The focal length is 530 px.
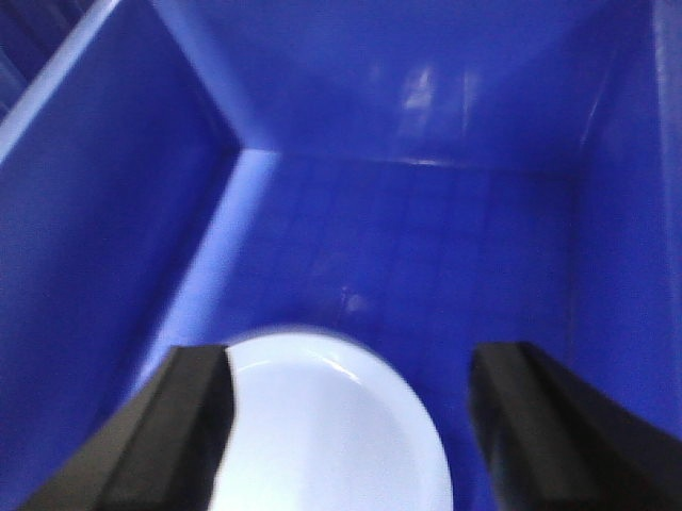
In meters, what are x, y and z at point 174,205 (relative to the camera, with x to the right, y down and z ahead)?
(-0.138, -0.027, 0.437)

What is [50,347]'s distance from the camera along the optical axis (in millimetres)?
333

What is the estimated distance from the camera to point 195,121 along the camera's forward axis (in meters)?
0.45

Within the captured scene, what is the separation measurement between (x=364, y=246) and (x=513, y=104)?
151 millimetres

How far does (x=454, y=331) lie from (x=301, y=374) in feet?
0.35

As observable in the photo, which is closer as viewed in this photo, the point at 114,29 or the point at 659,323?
the point at 659,323

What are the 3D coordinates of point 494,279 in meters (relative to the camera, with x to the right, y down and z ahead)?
(0.109, 0.029, 0.379)

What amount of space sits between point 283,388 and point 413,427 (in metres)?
0.09

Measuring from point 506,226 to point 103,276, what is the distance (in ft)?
0.96

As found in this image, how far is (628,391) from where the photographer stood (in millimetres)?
243

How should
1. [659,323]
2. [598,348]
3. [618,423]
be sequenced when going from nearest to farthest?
1. [618,423]
2. [659,323]
3. [598,348]

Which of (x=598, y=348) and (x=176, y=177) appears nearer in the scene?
(x=598, y=348)

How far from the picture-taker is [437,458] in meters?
0.30

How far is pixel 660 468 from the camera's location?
0.219ft

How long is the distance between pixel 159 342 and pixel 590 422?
1.215 feet

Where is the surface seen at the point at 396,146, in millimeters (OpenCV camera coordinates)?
(46, -77, 439)

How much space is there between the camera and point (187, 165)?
17.71 inches

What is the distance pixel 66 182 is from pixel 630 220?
0.33 metres

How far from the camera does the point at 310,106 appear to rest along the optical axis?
432 millimetres

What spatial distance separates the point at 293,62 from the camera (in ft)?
1.31

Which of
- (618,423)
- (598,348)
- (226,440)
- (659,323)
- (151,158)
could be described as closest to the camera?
(618,423)

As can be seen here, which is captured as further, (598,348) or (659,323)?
(598,348)

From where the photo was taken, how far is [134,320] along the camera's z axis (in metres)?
0.41
